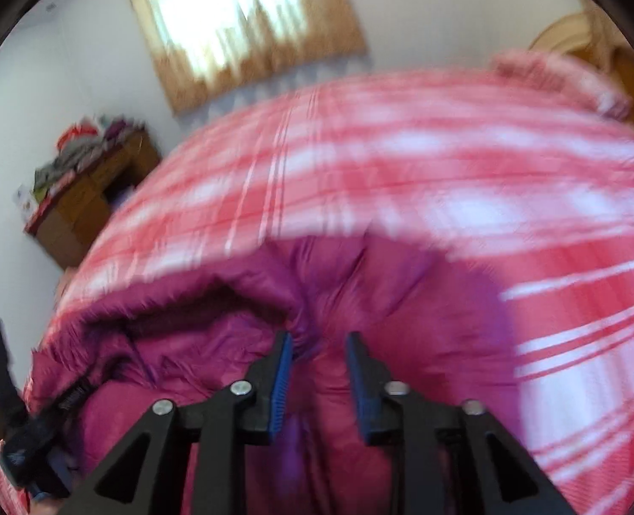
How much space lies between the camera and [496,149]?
0.910 ft

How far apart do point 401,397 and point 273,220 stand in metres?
0.224

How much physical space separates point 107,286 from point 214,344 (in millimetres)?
256

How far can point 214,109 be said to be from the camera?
175.5 cm

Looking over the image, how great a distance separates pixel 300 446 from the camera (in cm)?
10.4

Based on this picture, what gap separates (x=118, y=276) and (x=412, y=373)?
36.9 cm

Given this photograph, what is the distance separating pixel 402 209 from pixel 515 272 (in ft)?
0.379

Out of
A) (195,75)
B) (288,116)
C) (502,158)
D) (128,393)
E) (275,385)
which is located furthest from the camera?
(195,75)

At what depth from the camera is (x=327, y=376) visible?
0.133m

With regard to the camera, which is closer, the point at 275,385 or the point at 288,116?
the point at 275,385

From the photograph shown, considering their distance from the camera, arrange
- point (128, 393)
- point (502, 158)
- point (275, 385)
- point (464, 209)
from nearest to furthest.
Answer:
point (275, 385) → point (128, 393) → point (464, 209) → point (502, 158)

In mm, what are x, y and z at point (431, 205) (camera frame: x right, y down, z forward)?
(105, -49, 225)

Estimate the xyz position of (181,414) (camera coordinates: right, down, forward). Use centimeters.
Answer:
(-4.6, 5.2, 6.9)

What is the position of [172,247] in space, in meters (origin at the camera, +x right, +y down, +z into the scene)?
(-0.180, -0.015, 0.296)

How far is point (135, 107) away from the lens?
1.593 metres

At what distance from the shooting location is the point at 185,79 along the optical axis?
149.1 centimetres

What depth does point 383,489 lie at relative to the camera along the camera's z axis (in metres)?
0.080

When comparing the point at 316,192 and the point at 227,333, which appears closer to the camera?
the point at 227,333

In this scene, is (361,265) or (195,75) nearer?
(361,265)

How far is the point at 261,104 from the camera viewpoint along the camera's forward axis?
38.25 inches

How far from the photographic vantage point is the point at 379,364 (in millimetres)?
95

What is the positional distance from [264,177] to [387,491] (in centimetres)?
36.6

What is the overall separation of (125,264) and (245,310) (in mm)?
268
